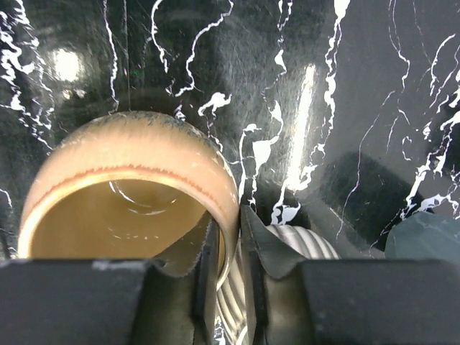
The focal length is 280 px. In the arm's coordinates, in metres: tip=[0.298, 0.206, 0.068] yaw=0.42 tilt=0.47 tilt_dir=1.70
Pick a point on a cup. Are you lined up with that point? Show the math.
Cup: pixel (130, 187)
Going straight down, the gripper lands at: (229, 212)
Gap right in the image ≈ -0.059 m
Gap up in the image ≈ -0.001 m
Image right, in the arm's axes = (cos(yaw), sin(yaw)) = (cos(0.42), sin(0.42)) = (0.913, 0.408)
Image up, in the arm's axes = (-sin(yaw), cos(yaw)) = (-0.408, 0.913)
Move = gap right × image right + gap up × image up = -0.059 × (0.913, 0.408) + (-0.001) × (-0.408, 0.913) = (-0.053, -0.025) m
Goal = tip + move = (0.298, 0.206) + (-0.053, -0.025) = (0.245, 0.181) m
Length of the move = √((-0.053)² + (-0.025)²) = 0.059 m
Lined up (within 0.02 m)? 0.059 ≥ 0.02, so no
